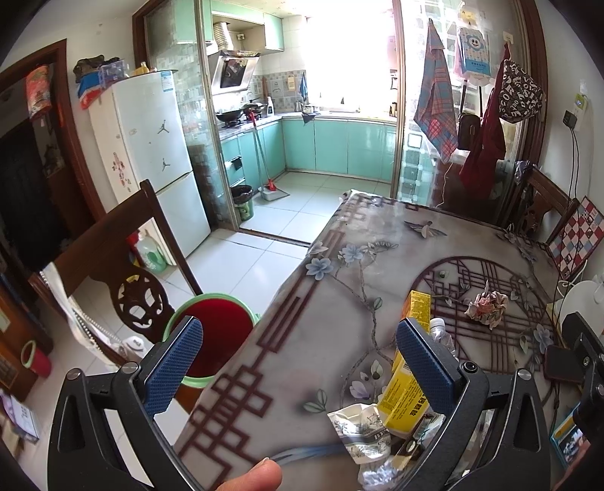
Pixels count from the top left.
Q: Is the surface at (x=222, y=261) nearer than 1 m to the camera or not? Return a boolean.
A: False
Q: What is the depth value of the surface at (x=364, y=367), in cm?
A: 32.0 cm.
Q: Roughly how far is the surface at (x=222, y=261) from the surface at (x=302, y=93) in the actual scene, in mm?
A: 2525 mm.
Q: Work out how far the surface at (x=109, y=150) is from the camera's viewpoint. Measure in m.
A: 1.116 m.
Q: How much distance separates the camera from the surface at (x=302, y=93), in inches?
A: 105.2 in.
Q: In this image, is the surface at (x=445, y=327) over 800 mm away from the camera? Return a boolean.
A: False
